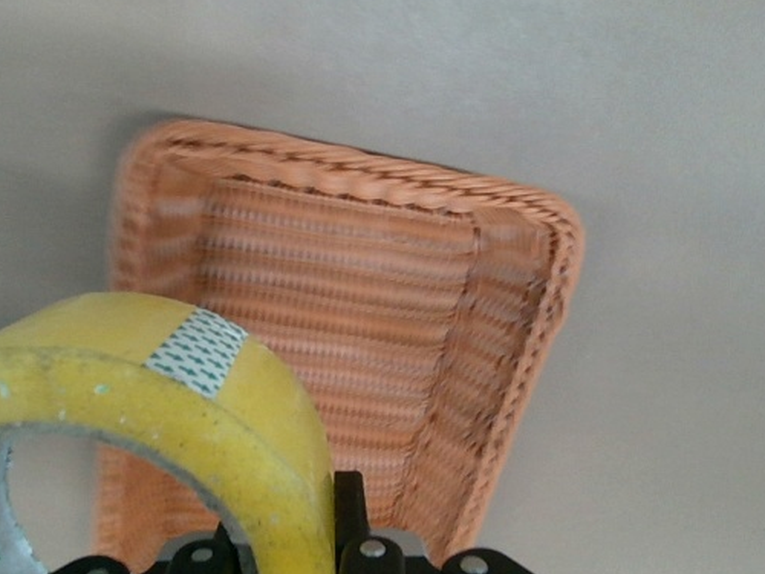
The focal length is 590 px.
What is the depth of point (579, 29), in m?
0.322
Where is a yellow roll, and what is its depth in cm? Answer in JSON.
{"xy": [156, 377], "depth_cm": 10.4}
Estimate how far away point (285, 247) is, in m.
0.350
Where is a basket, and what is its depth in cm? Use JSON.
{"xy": [407, 285], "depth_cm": 36.6}
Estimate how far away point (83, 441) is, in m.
0.382
